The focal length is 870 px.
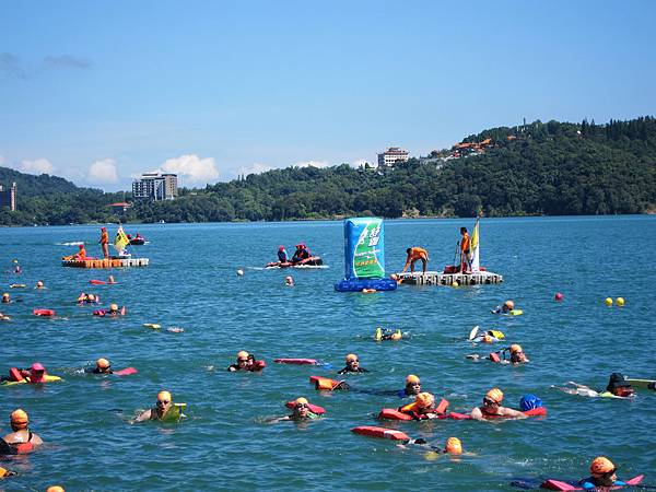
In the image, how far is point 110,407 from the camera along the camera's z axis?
25344mm

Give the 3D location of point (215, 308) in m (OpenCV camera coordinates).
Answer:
(-6.24, 3.50, 48.59)

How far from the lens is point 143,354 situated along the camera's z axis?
33.5 metres

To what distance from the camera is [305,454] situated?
68.3ft

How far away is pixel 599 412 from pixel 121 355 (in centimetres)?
1800

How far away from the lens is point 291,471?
1962 cm

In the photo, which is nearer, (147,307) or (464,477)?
(464,477)

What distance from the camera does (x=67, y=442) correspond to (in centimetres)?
2202

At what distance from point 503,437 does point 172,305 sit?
31.8 m

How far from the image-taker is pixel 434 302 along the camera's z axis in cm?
4834

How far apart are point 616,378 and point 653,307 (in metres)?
21.6

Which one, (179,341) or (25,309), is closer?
(179,341)

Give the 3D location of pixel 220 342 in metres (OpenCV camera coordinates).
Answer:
(-4.47, 4.02, 36.25)

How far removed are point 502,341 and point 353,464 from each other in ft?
55.1

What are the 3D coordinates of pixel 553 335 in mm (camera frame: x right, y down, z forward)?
(9556, 3772, 36969)

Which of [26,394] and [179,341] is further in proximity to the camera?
[179,341]

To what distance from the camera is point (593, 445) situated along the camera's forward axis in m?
21.0

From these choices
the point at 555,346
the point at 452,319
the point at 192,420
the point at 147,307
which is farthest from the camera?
the point at 147,307

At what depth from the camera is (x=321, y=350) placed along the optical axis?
34.0 meters

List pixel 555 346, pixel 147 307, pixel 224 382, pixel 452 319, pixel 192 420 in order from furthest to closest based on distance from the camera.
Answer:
pixel 147 307, pixel 452 319, pixel 555 346, pixel 224 382, pixel 192 420

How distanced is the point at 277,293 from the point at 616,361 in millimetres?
28450

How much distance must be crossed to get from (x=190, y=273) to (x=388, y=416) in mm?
54634

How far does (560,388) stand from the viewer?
1040 inches
